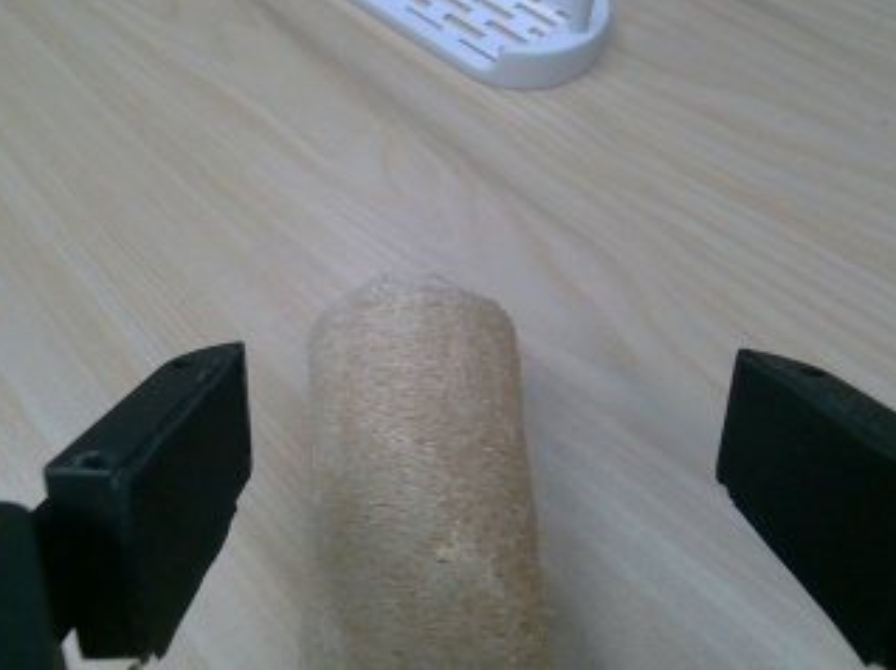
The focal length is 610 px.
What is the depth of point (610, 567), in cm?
15.0
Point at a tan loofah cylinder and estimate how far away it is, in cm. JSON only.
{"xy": [426, 575], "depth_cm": 10.7}
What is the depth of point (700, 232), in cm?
20.2
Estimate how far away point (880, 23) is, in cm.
25.7
